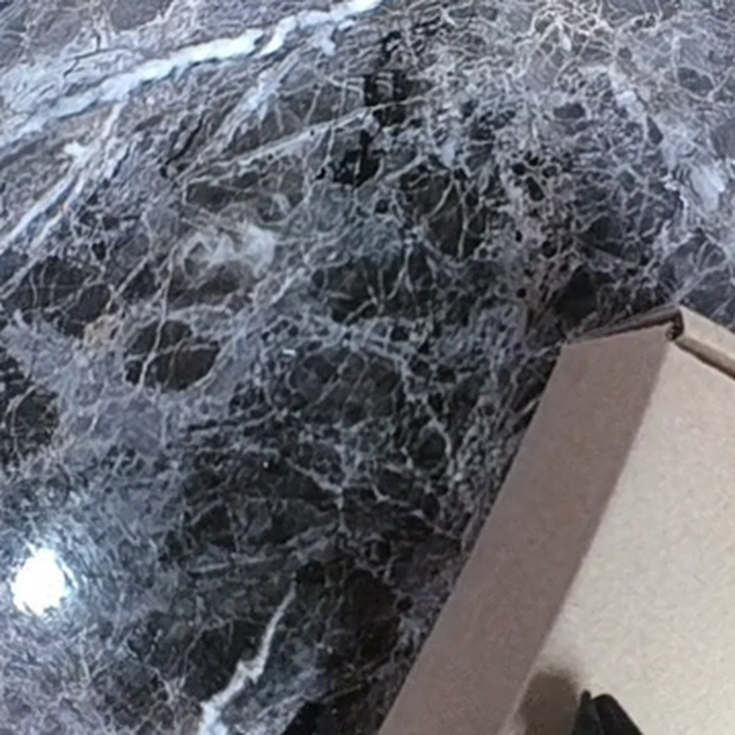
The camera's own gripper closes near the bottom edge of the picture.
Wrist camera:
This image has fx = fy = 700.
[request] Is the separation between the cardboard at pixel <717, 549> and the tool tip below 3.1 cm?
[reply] nope
